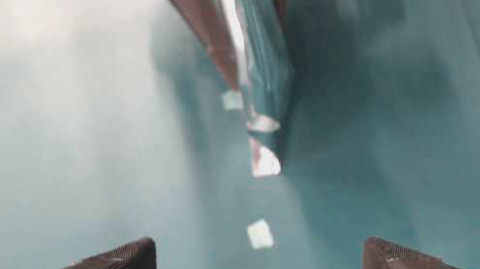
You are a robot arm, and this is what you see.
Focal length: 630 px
The real width of the scrap is roughly 0.6 inches.
From the scrap at (x=260, y=235) to the bag at (x=261, y=55) it is 6.1 inches.
